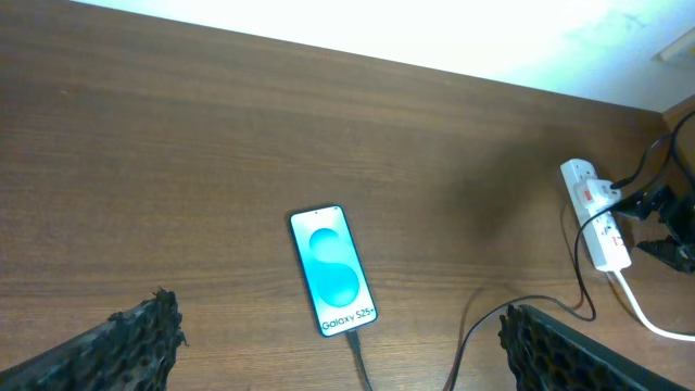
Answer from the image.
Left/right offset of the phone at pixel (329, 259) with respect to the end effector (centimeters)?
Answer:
left by 2.4
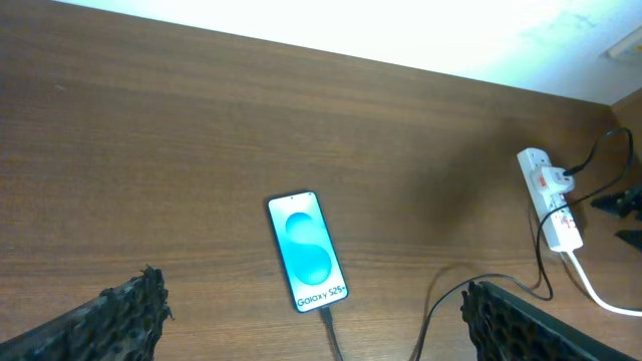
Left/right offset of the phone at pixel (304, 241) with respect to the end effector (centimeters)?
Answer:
left by 2.4
